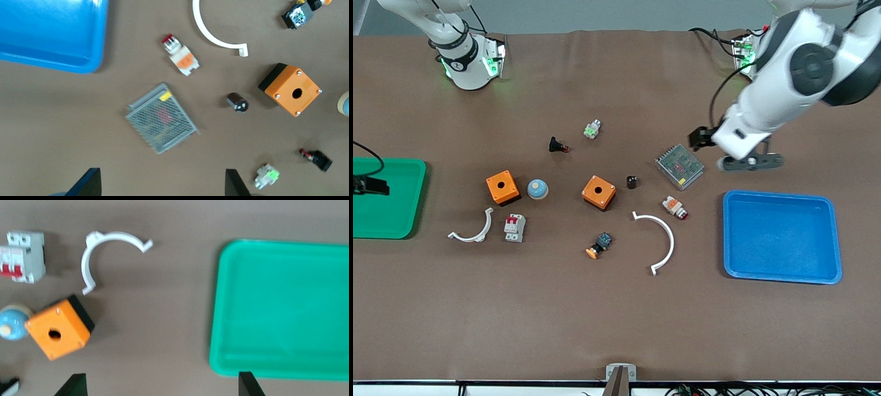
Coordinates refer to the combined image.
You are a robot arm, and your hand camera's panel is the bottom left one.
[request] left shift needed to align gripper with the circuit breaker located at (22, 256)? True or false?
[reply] true
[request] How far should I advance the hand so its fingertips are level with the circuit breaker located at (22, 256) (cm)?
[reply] 23.4 cm
